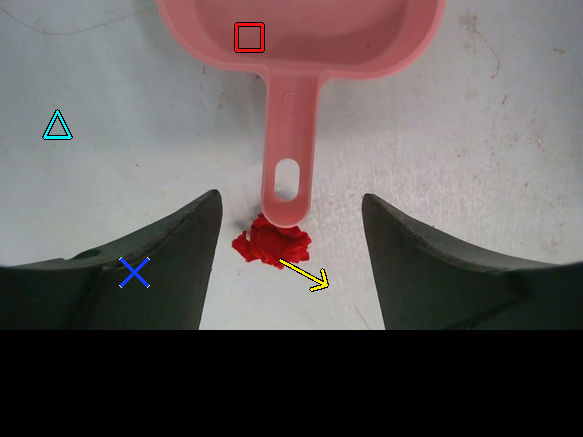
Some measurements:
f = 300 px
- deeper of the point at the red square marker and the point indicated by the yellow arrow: point indicated by the yellow arrow
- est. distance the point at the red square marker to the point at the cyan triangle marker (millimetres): 138
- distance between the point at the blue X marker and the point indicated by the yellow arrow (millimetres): 181
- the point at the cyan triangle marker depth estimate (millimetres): 191
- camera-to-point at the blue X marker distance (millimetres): 72
